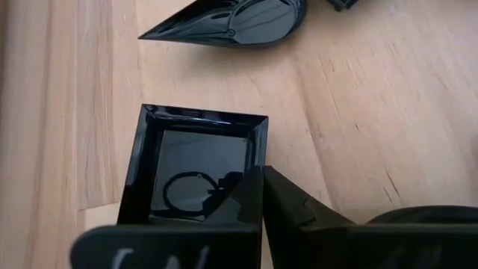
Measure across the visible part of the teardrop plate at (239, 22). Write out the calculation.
Physical span ≈ 8.2 cm
Edges: (161, 23), (301, 23)
Span in the image = 301 - 161 = 140 px
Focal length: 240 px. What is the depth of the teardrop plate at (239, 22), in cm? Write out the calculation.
Distance = focal length · physical span / span in the image = 240 · 8.2 / 140 = 14.1 cm
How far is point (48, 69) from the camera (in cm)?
17.0
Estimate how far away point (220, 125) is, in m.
0.13
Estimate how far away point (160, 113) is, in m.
0.13
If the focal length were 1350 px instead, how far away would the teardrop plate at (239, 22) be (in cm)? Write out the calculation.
Distance = focal length · physical span / span in the image = 1350 · 8.2 / 140 = 79.1 cm
